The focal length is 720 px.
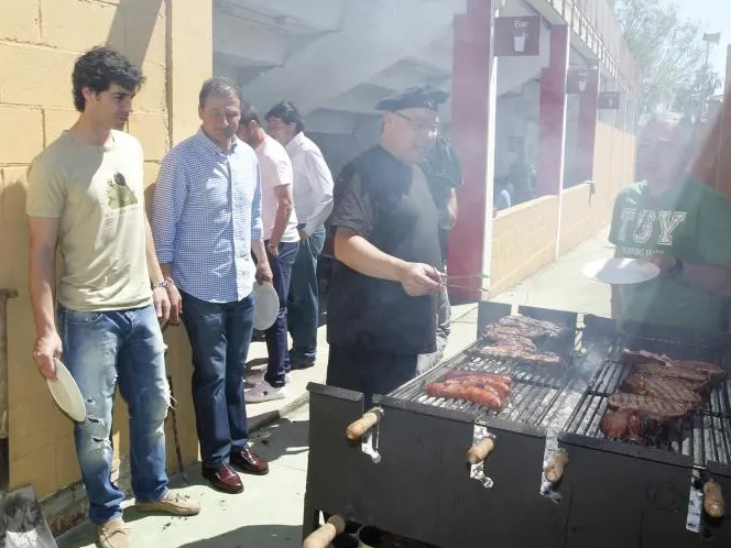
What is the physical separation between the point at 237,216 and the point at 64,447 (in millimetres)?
1435

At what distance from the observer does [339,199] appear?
343cm

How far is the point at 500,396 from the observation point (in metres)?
3.09

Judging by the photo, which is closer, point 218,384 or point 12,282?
point 12,282

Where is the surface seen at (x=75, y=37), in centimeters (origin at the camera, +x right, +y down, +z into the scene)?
(-133, -108, 334)

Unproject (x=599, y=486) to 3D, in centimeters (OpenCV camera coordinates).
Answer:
(72, 66, 222)

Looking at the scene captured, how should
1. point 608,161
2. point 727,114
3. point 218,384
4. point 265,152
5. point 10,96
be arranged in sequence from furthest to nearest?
point 608,161, point 727,114, point 265,152, point 218,384, point 10,96

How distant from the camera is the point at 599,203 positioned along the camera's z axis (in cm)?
1889

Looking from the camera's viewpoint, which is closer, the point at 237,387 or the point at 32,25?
the point at 32,25

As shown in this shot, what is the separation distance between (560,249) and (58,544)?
11700 mm

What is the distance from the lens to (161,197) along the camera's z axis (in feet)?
12.2

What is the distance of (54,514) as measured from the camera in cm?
351

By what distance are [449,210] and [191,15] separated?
6.49ft

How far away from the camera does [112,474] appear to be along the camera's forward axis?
12.4ft

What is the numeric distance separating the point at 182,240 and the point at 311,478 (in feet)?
5.29

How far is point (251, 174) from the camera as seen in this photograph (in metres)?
4.09

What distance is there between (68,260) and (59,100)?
2.42 feet

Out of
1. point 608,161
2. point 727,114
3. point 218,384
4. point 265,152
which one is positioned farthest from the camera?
point 608,161

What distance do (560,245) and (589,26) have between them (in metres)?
5.03

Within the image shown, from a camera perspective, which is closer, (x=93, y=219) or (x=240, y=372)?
(x=93, y=219)

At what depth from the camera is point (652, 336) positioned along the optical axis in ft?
13.3

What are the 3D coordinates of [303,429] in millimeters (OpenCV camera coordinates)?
(-432, 1083, 5035)

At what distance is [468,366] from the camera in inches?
143
